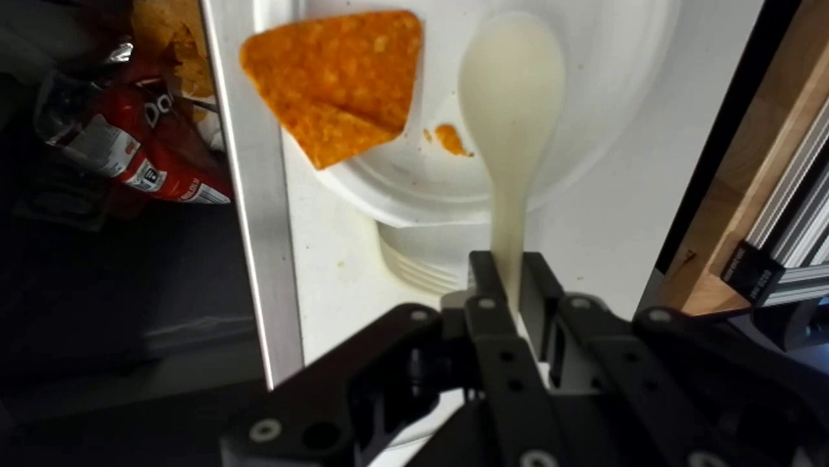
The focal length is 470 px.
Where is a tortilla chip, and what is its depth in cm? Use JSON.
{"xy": [342, 71], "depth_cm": 14.9}
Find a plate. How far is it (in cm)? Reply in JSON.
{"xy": [603, 96], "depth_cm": 19.5}
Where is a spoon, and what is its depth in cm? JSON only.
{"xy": [512, 96], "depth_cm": 16.7}
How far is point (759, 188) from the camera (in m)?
0.34
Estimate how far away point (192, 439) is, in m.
0.29
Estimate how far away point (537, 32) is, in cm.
16.8
